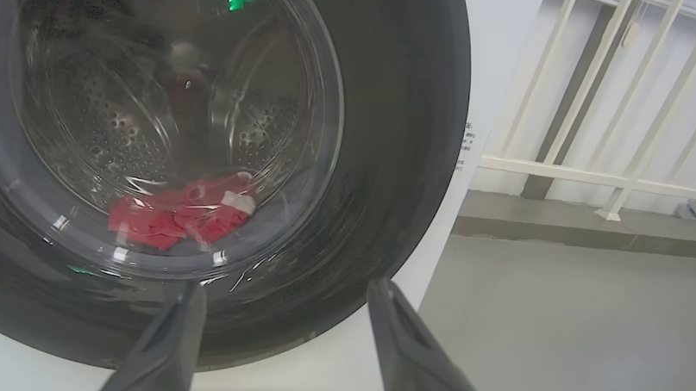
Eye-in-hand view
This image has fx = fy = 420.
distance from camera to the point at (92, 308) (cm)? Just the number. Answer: 36.1
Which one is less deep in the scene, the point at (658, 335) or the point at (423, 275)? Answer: point at (423, 275)
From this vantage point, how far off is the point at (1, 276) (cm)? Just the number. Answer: 32.0
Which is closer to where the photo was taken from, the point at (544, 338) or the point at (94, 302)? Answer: point at (94, 302)
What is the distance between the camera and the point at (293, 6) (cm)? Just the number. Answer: 33.9
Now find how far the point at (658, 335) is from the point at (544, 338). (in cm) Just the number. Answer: 38.1
